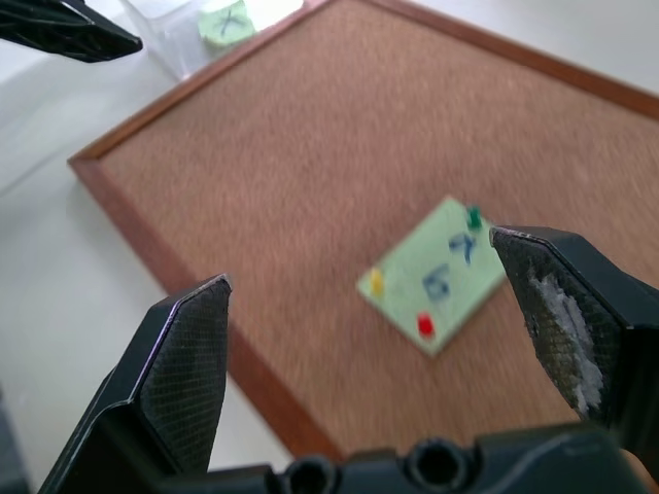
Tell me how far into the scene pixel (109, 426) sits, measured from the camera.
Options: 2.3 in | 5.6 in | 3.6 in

2.3 in

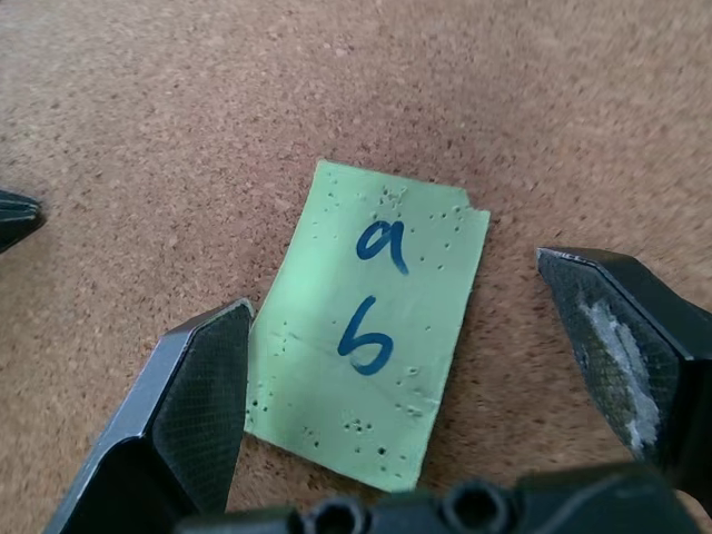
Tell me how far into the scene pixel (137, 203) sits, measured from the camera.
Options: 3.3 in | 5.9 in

5.9 in

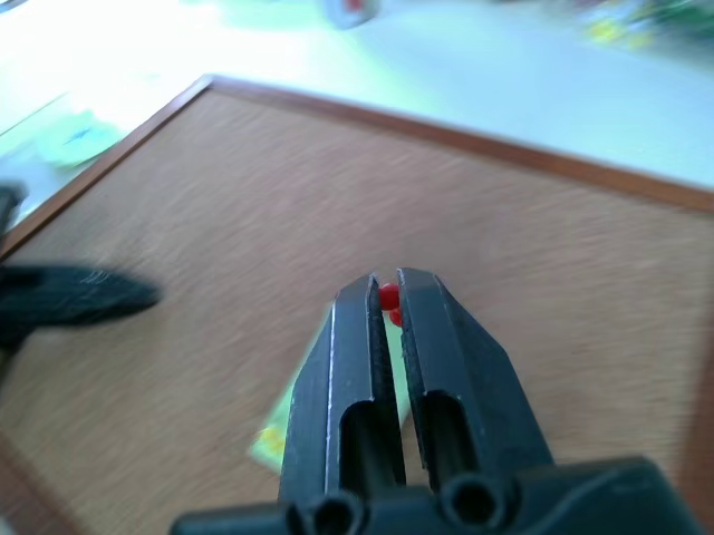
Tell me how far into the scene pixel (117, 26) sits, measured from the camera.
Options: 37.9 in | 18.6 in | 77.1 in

18.6 in

